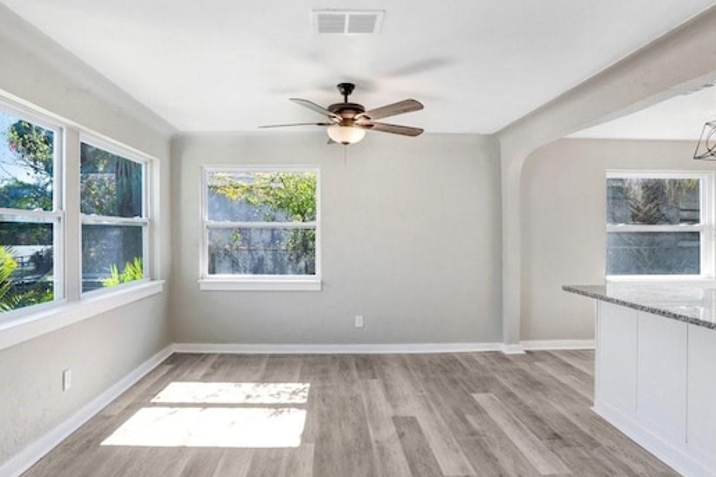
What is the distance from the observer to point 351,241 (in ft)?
15.3

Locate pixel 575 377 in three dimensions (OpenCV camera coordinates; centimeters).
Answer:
(197, 126, 392)

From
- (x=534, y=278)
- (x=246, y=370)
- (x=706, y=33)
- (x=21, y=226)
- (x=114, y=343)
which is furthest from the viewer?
(x=534, y=278)

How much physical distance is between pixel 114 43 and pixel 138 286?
2242mm

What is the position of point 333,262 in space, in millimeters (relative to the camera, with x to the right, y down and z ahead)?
(-270, 265, 4643)

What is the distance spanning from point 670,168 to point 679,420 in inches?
145

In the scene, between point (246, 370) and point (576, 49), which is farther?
point (246, 370)

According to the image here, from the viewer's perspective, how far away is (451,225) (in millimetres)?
4727

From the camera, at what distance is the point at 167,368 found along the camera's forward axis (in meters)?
4.05

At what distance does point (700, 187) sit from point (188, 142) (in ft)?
19.7

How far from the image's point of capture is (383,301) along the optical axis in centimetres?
468

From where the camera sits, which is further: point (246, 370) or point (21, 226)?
point (246, 370)

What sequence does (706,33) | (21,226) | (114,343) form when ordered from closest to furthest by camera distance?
(706,33) < (21,226) < (114,343)

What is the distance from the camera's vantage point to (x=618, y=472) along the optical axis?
95.3 inches

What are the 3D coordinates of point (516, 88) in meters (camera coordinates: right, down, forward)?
(1.18, -1.12, 3.17)

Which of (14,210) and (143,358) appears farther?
(143,358)

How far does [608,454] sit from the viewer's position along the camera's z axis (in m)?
2.60

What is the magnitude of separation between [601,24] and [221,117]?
3.05 meters

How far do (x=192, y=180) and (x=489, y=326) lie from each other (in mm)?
3650

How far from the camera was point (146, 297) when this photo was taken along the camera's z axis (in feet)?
12.9

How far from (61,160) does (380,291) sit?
3.13 m

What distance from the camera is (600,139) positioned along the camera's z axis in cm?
490

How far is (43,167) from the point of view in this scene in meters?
2.68
